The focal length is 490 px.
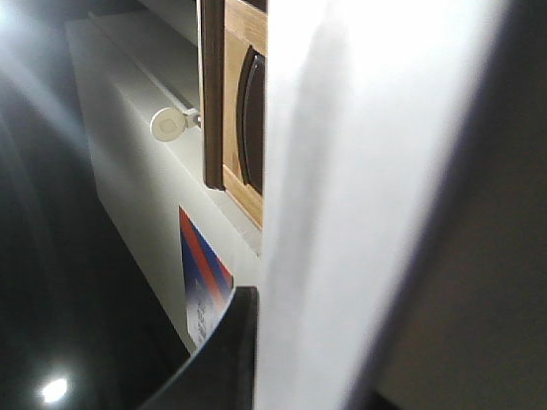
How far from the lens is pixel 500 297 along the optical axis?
142 millimetres

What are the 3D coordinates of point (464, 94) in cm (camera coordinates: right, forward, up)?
(1.7, 4.3, 1.0)

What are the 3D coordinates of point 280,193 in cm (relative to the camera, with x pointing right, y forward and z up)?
(0.1, 7.1, 0.2)

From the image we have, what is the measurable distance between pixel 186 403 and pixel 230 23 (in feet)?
2.481

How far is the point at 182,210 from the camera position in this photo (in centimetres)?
130.8

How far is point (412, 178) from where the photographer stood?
0.048m

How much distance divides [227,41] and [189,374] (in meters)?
0.785

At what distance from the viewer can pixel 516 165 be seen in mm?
92

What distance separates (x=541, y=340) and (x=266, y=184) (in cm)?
11.8

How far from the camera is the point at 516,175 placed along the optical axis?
99 mm

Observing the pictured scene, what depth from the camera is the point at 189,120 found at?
115.7 cm

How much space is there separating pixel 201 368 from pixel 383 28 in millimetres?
58

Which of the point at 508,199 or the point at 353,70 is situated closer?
the point at 353,70

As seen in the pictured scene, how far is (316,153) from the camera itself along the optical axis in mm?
61

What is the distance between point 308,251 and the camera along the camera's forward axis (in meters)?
0.065

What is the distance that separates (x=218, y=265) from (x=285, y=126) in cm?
115.8

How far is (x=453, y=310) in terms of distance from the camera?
0.100 m

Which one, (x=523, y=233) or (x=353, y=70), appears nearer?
(x=353, y=70)

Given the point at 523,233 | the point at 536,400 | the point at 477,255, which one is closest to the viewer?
the point at 477,255

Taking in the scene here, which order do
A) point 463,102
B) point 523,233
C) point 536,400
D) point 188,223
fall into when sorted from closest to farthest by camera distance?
1. point 463,102
2. point 523,233
3. point 536,400
4. point 188,223

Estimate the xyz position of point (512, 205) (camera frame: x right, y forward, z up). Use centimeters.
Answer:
(5.3, 11.1, 0.0)

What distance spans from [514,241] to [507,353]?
0.073 meters

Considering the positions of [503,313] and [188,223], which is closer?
[503,313]
